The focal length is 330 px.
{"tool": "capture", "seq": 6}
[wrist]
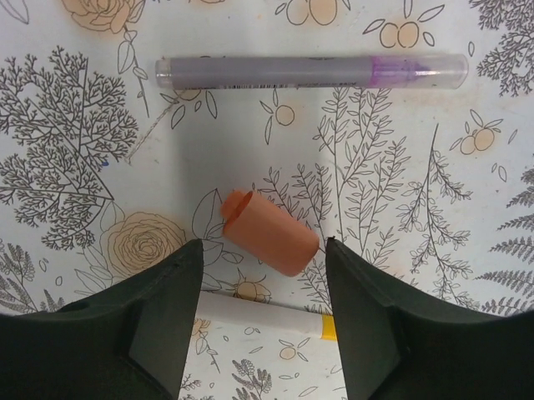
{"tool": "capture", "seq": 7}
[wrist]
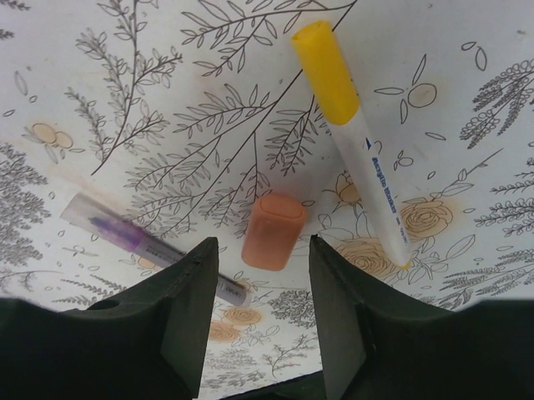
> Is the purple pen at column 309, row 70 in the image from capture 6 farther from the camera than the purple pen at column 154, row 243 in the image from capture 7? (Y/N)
N.
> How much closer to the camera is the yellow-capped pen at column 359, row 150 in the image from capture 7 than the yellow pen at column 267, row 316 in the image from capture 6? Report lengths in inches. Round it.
2 in.
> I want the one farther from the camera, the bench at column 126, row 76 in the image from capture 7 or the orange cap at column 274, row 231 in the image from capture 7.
The orange cap.
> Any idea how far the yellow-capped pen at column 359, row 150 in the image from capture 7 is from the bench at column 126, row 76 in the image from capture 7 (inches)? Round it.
Approx. 3 in.
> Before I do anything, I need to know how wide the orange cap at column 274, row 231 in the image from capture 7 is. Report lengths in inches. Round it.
Approx. 1 in.
